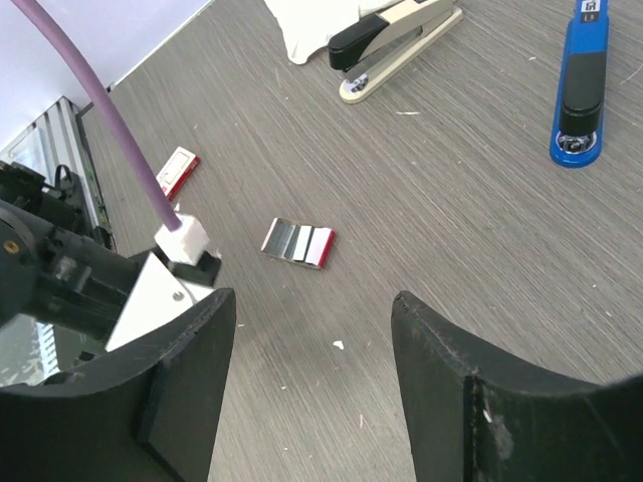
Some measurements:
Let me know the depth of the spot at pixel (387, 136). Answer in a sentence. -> That's 17.4 inches.
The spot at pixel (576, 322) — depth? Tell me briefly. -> About 12.2 inches from the camera.
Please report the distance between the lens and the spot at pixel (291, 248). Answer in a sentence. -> The depth is 17.0 inches.
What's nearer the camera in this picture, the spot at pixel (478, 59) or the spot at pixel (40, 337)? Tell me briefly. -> Closer: the spot at pixel (478, 59)
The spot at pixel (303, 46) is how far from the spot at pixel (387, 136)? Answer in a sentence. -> I'd say 7.1 inches.
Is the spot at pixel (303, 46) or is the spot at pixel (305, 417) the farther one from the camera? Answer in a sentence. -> The spot at pixel (303, 46) is farther.
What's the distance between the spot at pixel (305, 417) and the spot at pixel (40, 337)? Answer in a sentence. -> The distance is about 15.1 inches.
